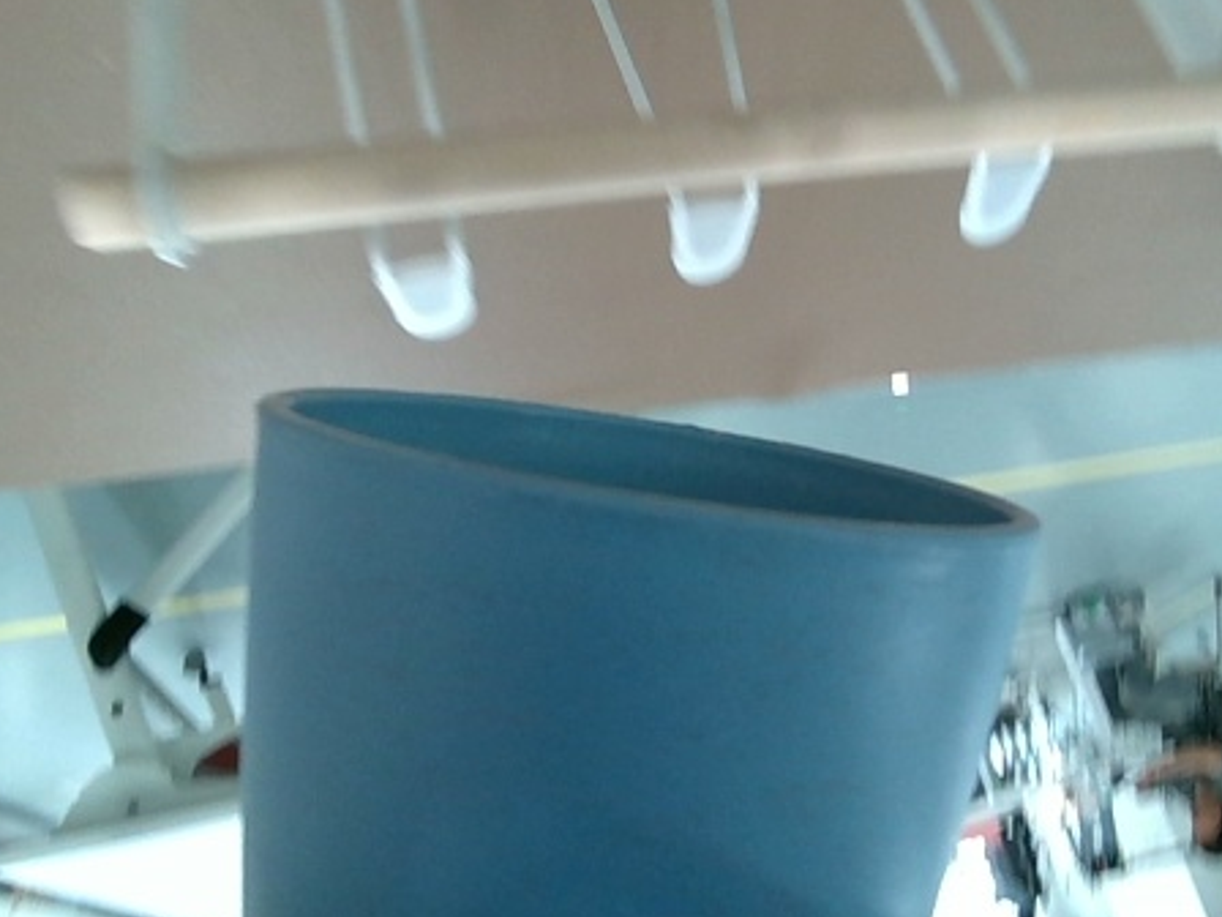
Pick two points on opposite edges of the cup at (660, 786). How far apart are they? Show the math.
Real size ≈ 6.6 cm
Endpoints: (243, 766), (965, 802)
Apparent size = √((965 − 243)² + (802 − 766)²) = 723 px
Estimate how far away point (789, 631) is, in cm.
7.7
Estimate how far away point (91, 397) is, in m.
0.499
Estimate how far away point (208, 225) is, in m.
0.183
